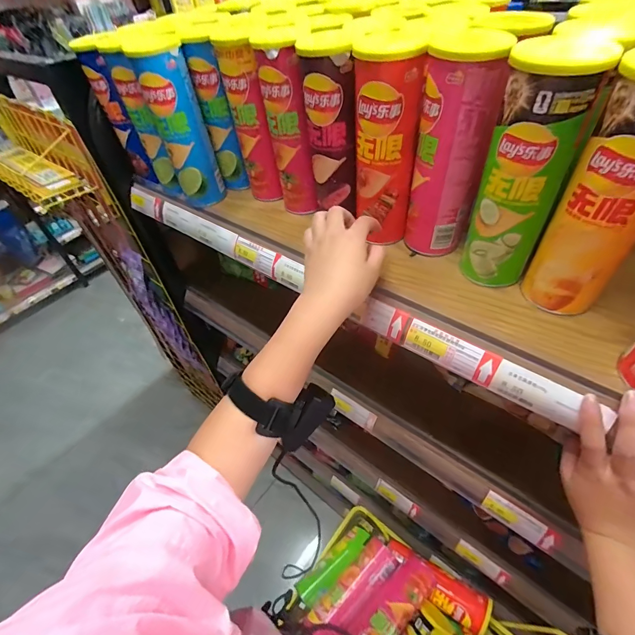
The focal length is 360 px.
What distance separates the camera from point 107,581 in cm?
21.2

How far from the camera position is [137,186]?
64.1 cm

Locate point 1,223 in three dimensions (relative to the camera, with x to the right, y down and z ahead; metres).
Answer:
(-1.571, -0.468, 1.774)

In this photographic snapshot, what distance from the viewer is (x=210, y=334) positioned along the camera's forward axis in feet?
3.238

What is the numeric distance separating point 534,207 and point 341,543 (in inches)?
28.92

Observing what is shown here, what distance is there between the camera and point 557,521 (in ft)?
1.533

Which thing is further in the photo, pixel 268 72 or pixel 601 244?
pixel 268 72

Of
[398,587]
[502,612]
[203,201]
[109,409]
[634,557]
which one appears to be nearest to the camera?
[634,557]

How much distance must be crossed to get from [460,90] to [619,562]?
417mm

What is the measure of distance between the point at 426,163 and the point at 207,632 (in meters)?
0.434

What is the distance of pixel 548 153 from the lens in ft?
0.921

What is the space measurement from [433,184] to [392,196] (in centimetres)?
5.2

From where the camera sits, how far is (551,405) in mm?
320

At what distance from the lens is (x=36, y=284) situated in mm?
2009

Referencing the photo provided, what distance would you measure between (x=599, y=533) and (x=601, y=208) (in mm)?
278

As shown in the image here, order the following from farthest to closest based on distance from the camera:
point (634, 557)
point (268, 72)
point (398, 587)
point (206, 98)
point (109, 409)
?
point (109, 409) → point (398, 587) → point (206, 98) → point (268, 72) → point (634, 557)

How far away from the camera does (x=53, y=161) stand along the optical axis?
0.664 metres

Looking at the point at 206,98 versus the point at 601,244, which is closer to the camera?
the point at 601,244

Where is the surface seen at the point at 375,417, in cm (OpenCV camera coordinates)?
(9.8, 16.9, 60.1)

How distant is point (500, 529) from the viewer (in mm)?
677

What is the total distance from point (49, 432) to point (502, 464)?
1.927 meters

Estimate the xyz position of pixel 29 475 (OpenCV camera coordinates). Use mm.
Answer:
(-1300, 712, 1613)
